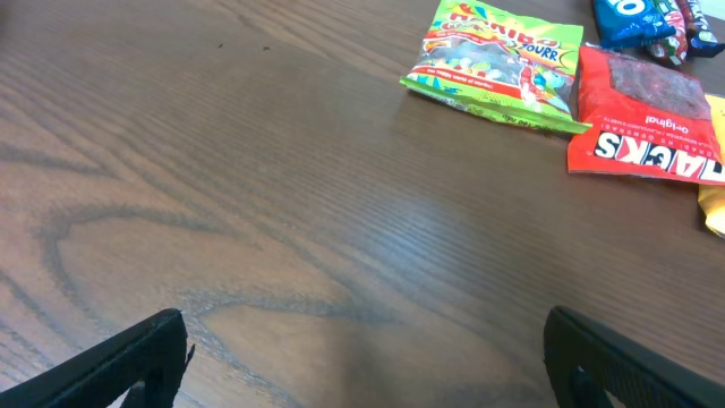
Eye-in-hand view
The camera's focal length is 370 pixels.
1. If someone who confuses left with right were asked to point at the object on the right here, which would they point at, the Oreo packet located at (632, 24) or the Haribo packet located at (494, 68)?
the Haribo packet
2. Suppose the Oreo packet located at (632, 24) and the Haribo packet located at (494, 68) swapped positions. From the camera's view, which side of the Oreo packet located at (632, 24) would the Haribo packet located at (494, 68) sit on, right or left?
right
